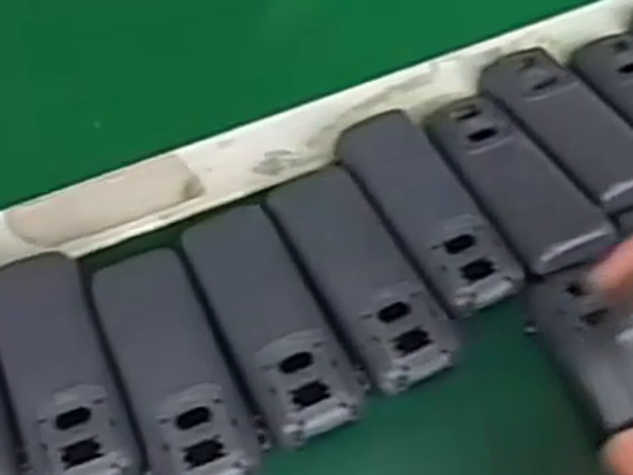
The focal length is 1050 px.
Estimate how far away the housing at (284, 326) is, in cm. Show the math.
Endpoints: (218, 214), (327, 433)
Physical size ~ 10.2 cm
Size in pixels = sqrt((327 - 218)**2 + (433 - 214)**2) = 245 px
Depth = focal length * physical size / size in pixels = 1050 * 10.2 / 245 = 43.7 cm
